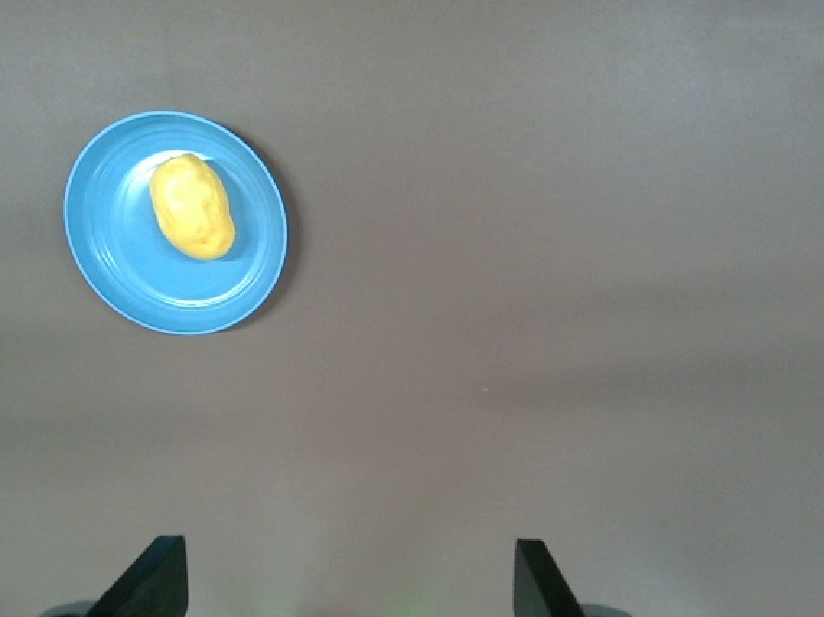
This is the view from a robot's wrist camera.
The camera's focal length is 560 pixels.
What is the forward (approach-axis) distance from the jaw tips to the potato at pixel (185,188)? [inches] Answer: The potato at pixel (185,188) is 12.7 in ahead.
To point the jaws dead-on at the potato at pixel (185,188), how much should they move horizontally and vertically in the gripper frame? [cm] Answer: Move the gripper 16.0 cm left and 15.8 cm up.
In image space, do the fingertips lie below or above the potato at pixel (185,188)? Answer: In the frame, the fingertips are below the potato at pixel (185,188).
